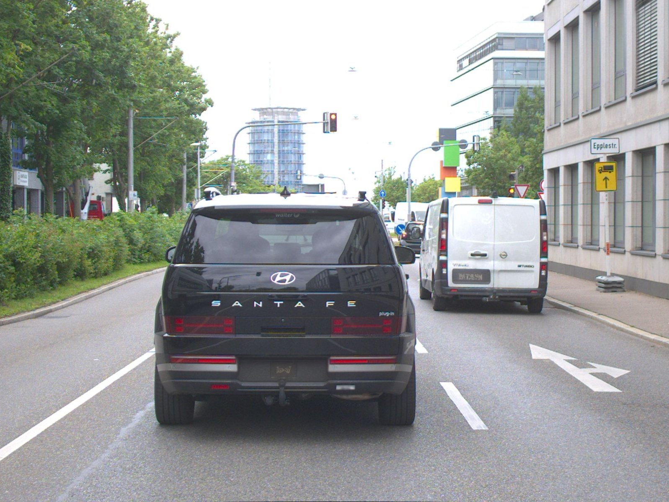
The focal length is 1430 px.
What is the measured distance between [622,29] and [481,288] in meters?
10.4

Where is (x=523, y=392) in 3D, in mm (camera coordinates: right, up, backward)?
(1736, -1284, -13157)

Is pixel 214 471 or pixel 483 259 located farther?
pixel 483 259

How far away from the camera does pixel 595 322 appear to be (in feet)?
72.9

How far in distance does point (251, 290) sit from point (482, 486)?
1.98 meters

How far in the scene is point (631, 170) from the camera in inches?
1224

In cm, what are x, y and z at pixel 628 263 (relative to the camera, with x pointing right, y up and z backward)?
(619, -26, -3020)

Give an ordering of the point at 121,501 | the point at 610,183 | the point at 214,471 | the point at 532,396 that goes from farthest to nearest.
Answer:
the point at 610,183 → the point at 532,396 → the point at 214,471 → the point at 121,501

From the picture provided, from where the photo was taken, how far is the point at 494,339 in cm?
1878

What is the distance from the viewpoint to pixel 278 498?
802 centimetres

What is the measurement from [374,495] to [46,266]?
1911cm

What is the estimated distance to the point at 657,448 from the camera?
32.1 feet

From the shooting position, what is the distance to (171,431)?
1005 cm

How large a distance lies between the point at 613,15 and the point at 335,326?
937 inches

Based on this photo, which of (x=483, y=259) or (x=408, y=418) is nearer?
(x=408, y=418)

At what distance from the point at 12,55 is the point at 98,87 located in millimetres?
15714

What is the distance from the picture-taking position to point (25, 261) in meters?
25.8

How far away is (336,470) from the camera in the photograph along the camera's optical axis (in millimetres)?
8829

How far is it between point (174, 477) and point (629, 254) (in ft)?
73.2

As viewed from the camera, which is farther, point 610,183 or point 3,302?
point 610,183

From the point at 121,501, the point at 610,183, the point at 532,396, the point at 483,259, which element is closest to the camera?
the point at 121,501

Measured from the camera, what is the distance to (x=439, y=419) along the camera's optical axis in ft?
36.7

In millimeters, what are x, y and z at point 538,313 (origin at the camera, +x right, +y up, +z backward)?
(3495, -1059, -24614)
